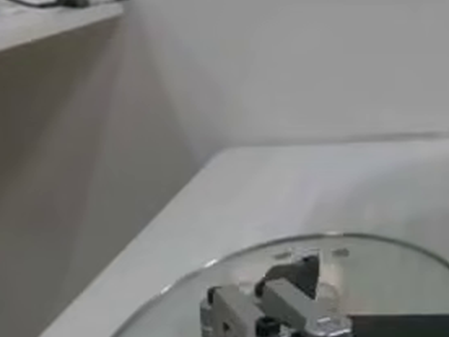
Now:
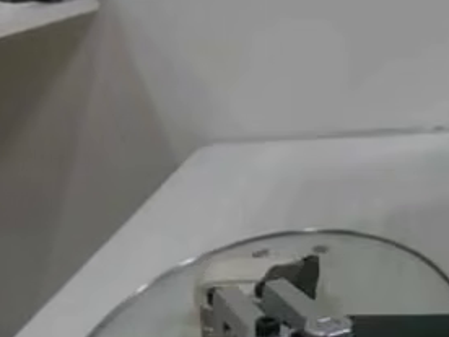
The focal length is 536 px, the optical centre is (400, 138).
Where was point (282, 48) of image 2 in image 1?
[302, 52]
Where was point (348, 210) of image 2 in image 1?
[369, 214]
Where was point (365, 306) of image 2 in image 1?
[381, 307]
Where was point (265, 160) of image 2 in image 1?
[286, 163]
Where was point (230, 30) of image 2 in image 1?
[251, 34]
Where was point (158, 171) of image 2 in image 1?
[180, 174]
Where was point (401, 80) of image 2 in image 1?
[420, 84]
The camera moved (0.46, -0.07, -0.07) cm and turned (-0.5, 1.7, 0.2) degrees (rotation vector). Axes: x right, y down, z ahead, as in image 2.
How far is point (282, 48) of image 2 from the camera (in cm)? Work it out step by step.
In image 1: (302, 52)
Lens distortion: small
Without the rotation = (302, 52) rotated by (0.5, -1.7, -0.2) degrees = (285, 47)
Shift in x = 285 - 282 = 3 px, too small to triangulate
Depth by eye ≈ 68.6 cm
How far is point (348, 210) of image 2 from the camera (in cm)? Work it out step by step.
In image 1: (369, 214)
Lens distortion: small
Without the rotation = (369, 214) rotated by (0.5, -1.7, -0.2) degrees = (353, 210)
Shift in x = 353 - 348 = 5 px, too small to triangulate
Depth by eye ≈ 54.6 cm
